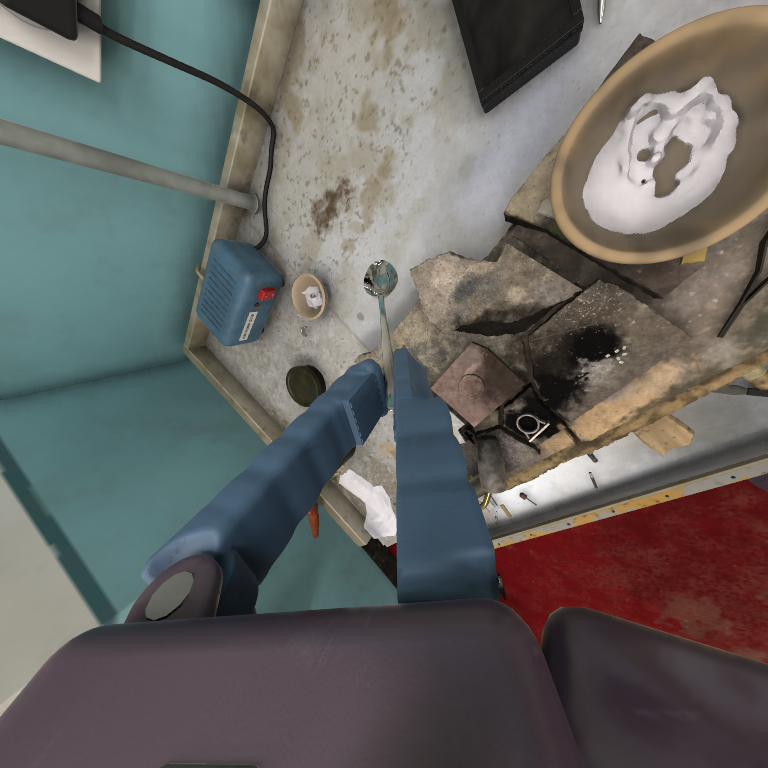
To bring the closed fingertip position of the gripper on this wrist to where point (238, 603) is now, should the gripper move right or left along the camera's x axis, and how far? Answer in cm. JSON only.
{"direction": "left", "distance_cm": 5.2}

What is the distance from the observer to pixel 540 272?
0.705ft

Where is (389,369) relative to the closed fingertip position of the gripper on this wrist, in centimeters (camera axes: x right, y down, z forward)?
(-0.6, -0.1, -1.4)

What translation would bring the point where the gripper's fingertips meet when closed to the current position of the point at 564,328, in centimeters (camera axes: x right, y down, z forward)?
(14.9, -4.1, 4.3)

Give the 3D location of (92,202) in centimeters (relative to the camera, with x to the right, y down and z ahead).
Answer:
(-34.8, -21.6, 32.2)

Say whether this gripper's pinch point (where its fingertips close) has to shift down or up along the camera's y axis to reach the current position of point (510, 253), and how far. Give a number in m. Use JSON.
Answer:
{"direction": "up", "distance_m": 0.099}

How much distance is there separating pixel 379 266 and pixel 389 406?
0.133m

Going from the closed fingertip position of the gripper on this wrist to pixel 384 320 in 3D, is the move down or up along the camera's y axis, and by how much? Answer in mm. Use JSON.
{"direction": "up", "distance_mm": 37}

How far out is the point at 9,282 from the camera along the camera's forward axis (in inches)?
12.73

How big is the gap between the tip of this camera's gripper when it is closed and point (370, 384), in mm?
38

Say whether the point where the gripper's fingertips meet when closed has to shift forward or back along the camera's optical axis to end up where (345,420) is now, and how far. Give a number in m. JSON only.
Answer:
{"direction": "back", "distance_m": 0.048}

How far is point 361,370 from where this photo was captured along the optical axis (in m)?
0.164

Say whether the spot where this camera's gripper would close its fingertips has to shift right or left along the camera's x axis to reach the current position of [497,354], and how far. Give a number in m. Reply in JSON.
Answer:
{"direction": "right", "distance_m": 0.104}

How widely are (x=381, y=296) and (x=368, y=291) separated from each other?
0.070ft

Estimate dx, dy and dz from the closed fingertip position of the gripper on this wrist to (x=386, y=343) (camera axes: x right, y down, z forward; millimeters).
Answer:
(-8, -20, -7)

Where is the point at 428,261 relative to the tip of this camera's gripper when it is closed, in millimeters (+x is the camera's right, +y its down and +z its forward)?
(32, -107, 60)

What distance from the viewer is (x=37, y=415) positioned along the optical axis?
426 mm

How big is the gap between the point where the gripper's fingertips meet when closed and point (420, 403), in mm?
79

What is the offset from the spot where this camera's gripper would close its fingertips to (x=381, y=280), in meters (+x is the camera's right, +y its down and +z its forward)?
(-0.011, -0.080, 0.036)
